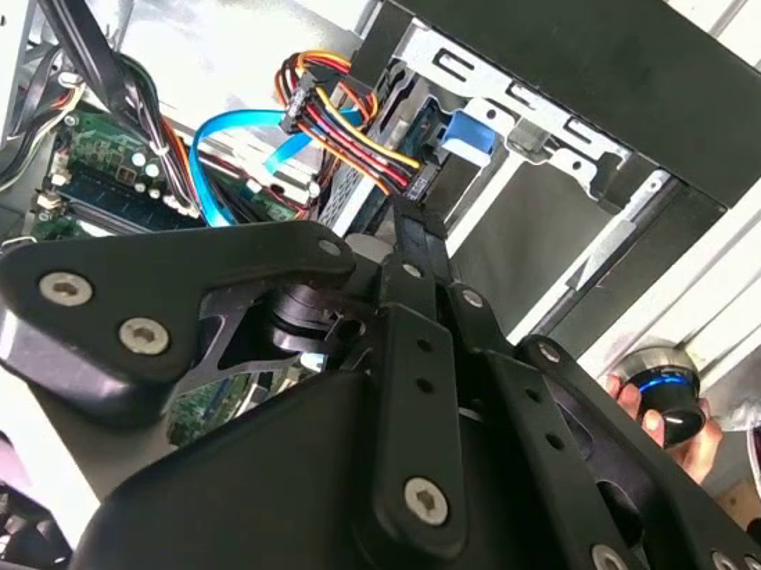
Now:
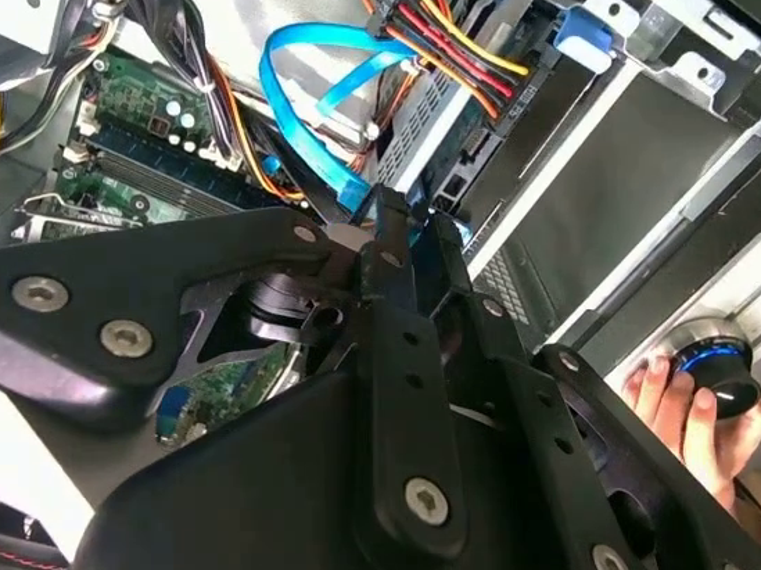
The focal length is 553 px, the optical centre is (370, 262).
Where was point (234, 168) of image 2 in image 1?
[195, 215]
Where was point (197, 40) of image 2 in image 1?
[150, 107]
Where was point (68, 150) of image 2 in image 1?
[42, 197]
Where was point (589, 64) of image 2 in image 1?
[474, 160]
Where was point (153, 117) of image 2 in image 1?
[120, 166]
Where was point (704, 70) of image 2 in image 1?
[578, 163]
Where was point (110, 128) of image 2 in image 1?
[80, 177]
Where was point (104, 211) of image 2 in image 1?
hidden
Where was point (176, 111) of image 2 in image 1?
[142, 162]
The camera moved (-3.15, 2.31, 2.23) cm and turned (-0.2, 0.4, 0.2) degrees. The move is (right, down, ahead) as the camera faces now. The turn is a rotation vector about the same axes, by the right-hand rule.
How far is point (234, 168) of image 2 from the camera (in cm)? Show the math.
In image 1: (195, 215)
Lens distortion: small
Corrected for the turn = (195, 215) rotated by (0.2, -0.4, -0.2) degrees = (191, 214)
Shift in y = 214 - 168 = 46 px
Pixels from centre = 214 - 262 = -48 px
Depth = (focal length · move down - pixels from centre · move ahead) / shift = (553 · 2.31 - (-48) · 2.23) / 46 = (1277.43 - (-107.04)) / 46 = 1384.47 / 46 = 30.1 cm
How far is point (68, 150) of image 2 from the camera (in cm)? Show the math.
In image 1: (42, 197)
Lens distortion: small
Corrected for the turn = (42, 197) rotated by (0.2, -0.4, -0.2) degrees = (36, 196)
Shift in y = 196 - 150 = 46 px
Pixels from centre = 196 - 262 = -66 px
Depth = (focal length · move down - pixels from centre · move ahead) / shift = (553 · 2.31 - (-66) · 2.23) / 46 = (1277.43 - (-147.18)) / 46 = 1424.61 / 46 = 31.0 cm
